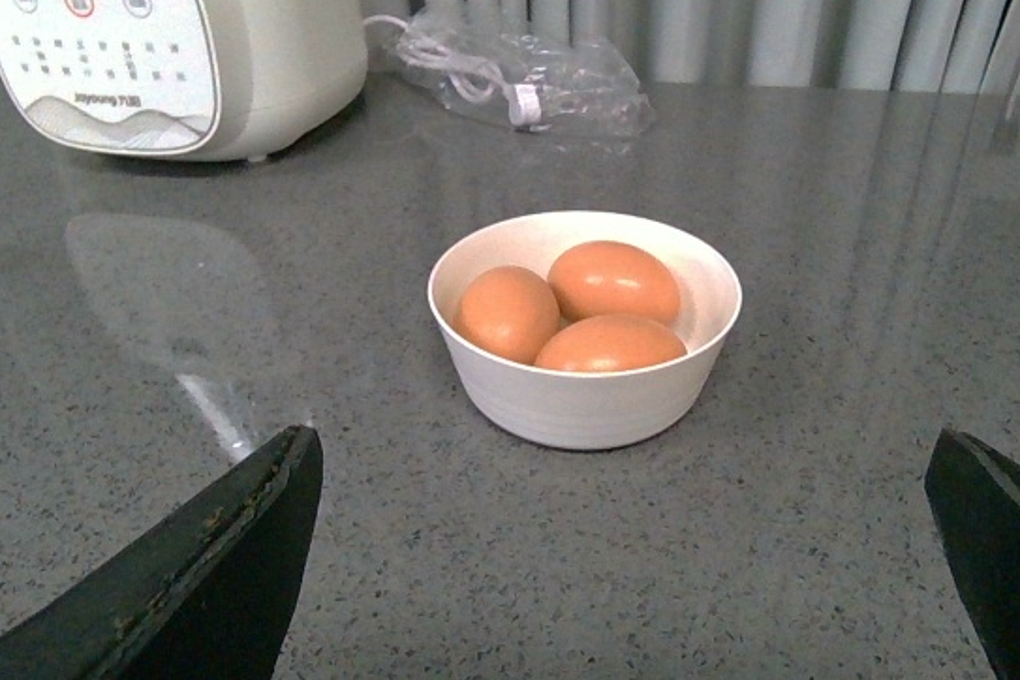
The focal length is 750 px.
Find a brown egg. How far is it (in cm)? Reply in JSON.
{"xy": [602, 340], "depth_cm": 25.8}
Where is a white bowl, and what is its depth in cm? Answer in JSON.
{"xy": [570, 410], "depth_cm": 25.1}
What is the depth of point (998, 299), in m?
0.365
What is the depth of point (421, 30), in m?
0.650
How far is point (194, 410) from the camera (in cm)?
29.2
